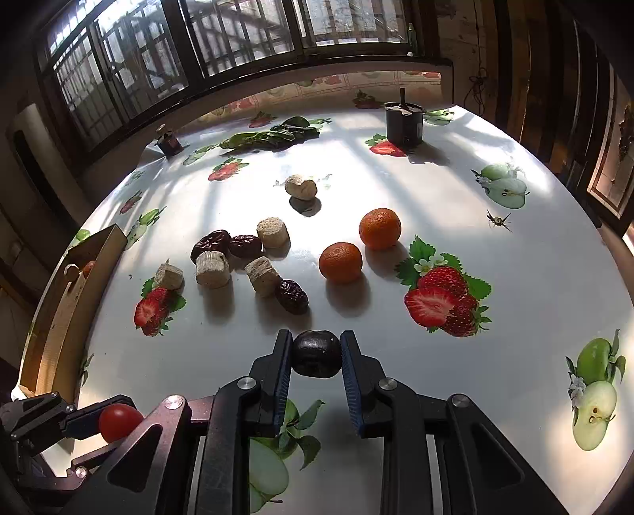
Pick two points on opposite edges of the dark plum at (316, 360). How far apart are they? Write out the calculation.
Real size ≈ 2.4 cm
Opposite edges: (316, 330), (316, 378)
Apparent size = 378 - 330 = 48 px
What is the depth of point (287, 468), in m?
0.111
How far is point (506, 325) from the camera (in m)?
0.133
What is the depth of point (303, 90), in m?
0.480
